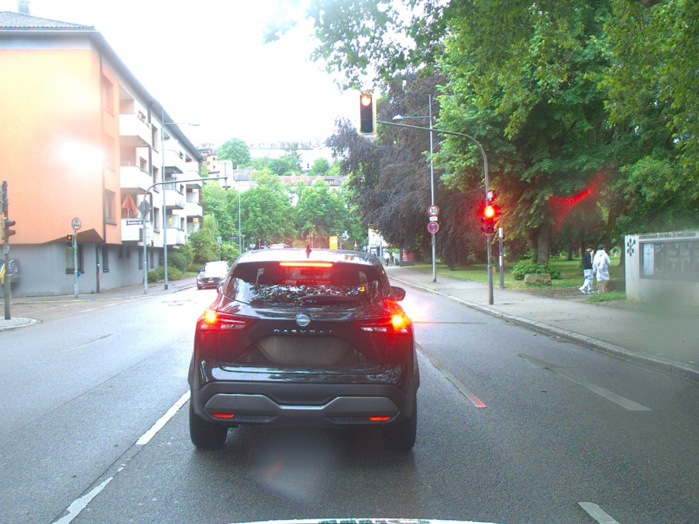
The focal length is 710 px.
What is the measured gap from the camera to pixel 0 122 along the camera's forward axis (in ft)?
107

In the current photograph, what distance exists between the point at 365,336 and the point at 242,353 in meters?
0.89

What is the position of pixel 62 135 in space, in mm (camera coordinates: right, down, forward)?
(-13538, -5681, 33011)

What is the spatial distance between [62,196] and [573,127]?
78.9 feet

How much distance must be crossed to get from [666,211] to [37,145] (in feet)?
97.0

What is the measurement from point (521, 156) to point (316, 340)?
3021 centimetres

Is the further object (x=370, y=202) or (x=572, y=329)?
(x=370, y=202)

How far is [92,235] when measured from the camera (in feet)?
111

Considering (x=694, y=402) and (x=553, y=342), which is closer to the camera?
(x=694, y=402)

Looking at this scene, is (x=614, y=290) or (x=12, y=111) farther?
(x=12, y=111)

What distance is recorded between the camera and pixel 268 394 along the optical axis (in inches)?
196

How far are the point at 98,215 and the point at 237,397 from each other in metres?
31.0

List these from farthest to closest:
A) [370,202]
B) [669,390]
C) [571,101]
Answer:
[370,202] > [571,101] > [669,390]

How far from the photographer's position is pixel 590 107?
32.5 meters

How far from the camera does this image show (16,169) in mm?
32804

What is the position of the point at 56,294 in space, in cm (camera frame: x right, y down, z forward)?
(-1393, 145, 3331)

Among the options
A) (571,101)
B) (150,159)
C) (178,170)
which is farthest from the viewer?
(178,170)

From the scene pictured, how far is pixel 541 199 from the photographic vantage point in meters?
32.9

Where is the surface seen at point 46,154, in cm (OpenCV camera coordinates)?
(-1425, -481, 3297)

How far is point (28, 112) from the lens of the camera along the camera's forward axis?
32837 millimetres

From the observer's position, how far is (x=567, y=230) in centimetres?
3728

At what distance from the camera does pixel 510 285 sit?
1214 inches

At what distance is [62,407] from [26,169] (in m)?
28.7
